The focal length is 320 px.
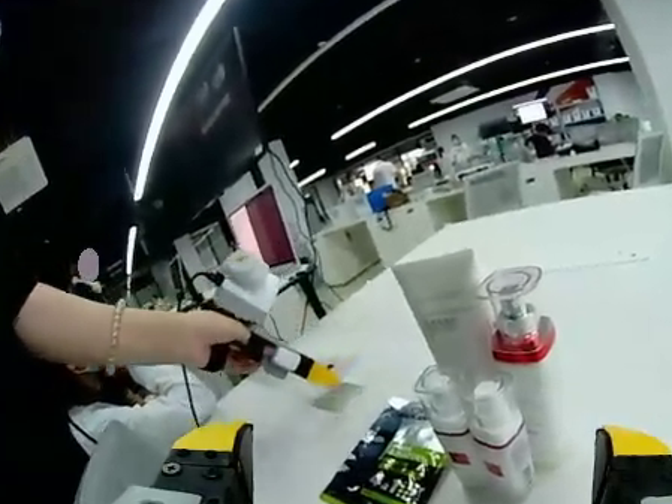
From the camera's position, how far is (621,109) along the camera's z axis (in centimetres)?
325.0

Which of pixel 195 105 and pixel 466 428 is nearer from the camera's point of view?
pixel 466 428

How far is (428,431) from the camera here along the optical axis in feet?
0.900

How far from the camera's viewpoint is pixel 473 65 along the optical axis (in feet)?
12.960

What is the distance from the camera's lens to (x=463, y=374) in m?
0.178

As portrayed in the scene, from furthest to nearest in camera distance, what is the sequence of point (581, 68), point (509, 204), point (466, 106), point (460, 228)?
point (466, 106) → point (581, 68) → point (509, 204) → point (460, 228)

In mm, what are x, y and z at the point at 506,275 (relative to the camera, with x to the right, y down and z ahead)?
(103, 13, 171)

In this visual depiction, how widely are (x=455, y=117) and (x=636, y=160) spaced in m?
4.616

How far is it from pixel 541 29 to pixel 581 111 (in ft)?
5.685

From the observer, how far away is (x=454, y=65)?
4.040 metres

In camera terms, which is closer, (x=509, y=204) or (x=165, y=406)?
(x=165, y=406)

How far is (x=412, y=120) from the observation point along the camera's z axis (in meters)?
5.395

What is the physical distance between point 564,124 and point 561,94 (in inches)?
23.10

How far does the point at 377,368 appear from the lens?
455 millimetres

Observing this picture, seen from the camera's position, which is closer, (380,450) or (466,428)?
(466,428)

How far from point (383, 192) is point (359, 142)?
2641 millimetres

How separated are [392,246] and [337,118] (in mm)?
3193

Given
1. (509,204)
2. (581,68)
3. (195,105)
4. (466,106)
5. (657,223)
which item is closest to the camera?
(657,223)

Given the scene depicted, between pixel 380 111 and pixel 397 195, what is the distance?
110.92 inches

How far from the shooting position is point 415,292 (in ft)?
0.691

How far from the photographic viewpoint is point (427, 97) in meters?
5.067

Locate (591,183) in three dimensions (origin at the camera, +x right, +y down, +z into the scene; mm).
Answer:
(3183, -1004, 2996)

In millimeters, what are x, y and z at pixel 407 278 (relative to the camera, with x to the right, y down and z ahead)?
(49, 18, 212)
